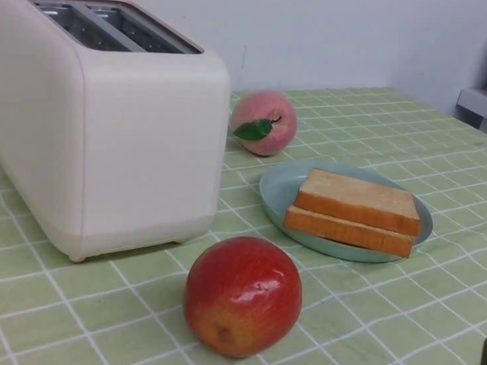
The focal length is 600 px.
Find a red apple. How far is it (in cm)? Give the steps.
Location: (242, 299)
Edge pixels: (198, 339), (284, 253)
Span in pixels = sqrt((284 - 198)**2 + (339 - 253)**2) = 122 px
Actual span ~ 8.1 cm
Distance from the camera = focal length * actual span / span in pixels = 600 * 8.1 / 122 = 39.8 cm
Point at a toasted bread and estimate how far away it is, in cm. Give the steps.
Location: (340, 196)
Edge pixels: (300, 186), (418, 215)
Span in pixels = sqrt((418 - 300)**2 + (215 - 186)**2) = 122 px
Actual span ~ 11.2 cm
Distance from the camera = focal length * actual span / span in pixels = 600 * 11.2 / 122 = 55.1 cm
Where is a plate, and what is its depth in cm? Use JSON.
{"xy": [281, 181], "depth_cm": 66.2}
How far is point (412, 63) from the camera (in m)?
1.147
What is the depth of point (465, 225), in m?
0.686
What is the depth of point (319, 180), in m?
0.599
